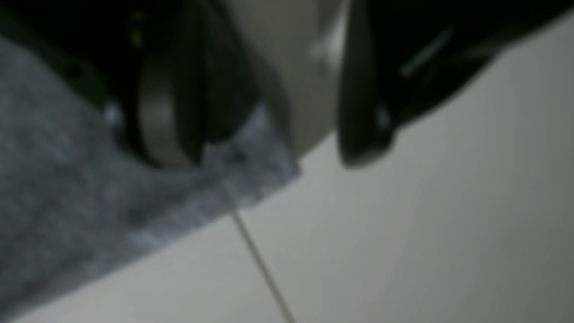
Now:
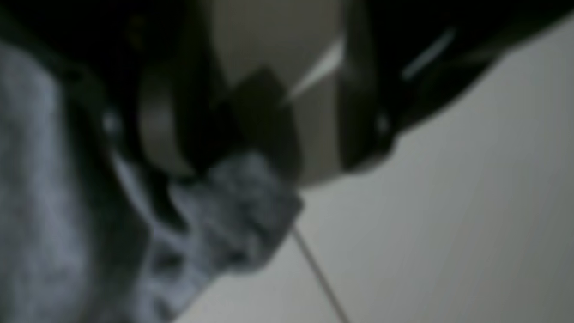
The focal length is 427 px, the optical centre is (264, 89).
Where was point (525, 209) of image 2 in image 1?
[421, 152]
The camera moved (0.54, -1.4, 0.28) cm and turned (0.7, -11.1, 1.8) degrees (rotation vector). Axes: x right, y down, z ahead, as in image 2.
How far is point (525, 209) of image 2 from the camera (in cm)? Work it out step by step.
Match in image 1: (421, 152)
Lens distortion: too large to triangulate
Estimated depth ≈ 13.4 cm
